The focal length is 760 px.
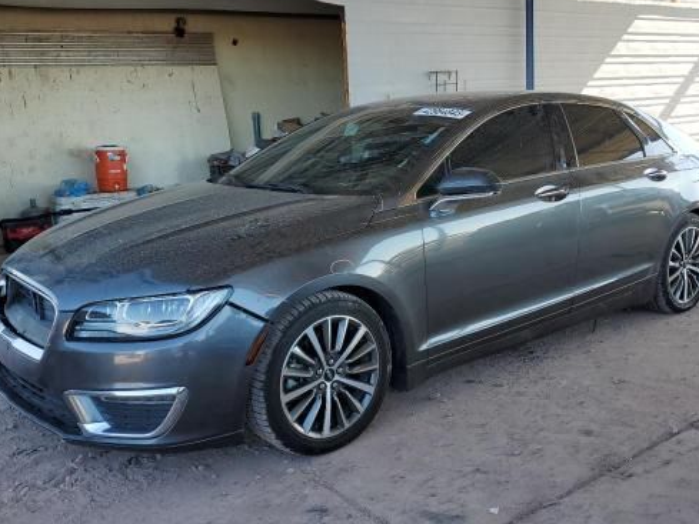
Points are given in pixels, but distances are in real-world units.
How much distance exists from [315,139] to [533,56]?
686 cm

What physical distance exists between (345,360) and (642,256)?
236 cm

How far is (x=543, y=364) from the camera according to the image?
14.5 ft

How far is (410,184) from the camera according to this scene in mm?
3651

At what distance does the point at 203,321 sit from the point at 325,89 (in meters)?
8.93

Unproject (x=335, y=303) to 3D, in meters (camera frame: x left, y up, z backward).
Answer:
(0.06, -0.18, -3.28)

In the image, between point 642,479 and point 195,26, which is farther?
point 195,26

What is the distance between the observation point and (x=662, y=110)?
1307cm

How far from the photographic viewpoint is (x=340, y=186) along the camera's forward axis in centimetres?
384

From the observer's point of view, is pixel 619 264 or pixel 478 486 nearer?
pixel 478 486

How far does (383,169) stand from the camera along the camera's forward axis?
384cm

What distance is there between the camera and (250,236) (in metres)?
3.30

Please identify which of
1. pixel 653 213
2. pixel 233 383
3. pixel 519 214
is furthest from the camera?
pixel 653 213

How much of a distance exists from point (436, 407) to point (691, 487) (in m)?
1.28

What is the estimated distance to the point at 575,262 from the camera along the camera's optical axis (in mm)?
4303

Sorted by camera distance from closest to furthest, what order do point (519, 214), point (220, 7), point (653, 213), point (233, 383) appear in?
point (233, 383) < point (519, 214) < point (653, 213) < point (220, 7)

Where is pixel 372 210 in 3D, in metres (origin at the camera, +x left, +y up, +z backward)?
(-0.11, 0.24, -3.51)

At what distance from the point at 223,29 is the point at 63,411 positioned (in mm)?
8115

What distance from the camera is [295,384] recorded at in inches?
127

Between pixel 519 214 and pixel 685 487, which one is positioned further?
pixel 519 214

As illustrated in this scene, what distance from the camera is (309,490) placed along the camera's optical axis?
3129mm

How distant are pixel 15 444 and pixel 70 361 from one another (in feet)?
3.21

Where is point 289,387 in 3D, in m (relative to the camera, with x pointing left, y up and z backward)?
(0.25, -0.53, -3.20)
